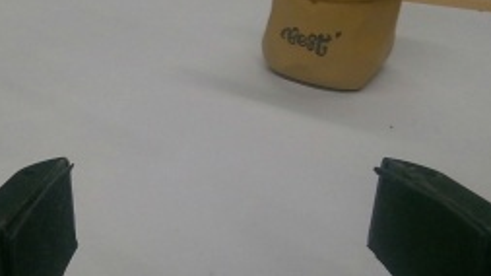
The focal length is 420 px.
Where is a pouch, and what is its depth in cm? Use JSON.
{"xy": [338, 16], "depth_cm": 23.8}
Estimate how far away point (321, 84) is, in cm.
27.0
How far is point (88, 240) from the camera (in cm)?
20.0
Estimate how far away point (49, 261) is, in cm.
8.5
